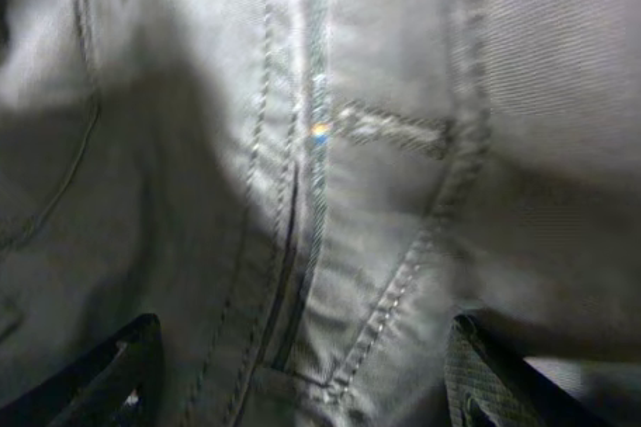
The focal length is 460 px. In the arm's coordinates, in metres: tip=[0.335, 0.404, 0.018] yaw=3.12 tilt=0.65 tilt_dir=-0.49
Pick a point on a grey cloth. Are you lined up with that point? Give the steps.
Grey cloth: pixel (423, 146)
Spot straight below the gripper: (361, 312)
Gap right in the image ≈ 0.014 m
Gap up in the image ≈ 0.042 m
Image right, in the arm's axes = (cos(yaw), sin(yaw)) = (cos(3.12), sin(3.12)) = (-1.000, 0.022)
Image up, in the arm's axes = (-sin(yaw), cos(yaw)) = (-0.022, -1.000)
Move = gap right × image right + gap up × image up = 0.014 × (-1.000, 0.022) + 0.042 × (-0.022, -1.000) = (-0.015, -0.042) m
New position = tip + move = (0.335, 0.404) + (-0.015, -0.042) = (0.320, 0.362) m
Distance to move = √((-0.015)² + (-0.042)²) = 0.045 m
Lined up (within 0.02 m)? 0.045 ≥ 0.02, so no
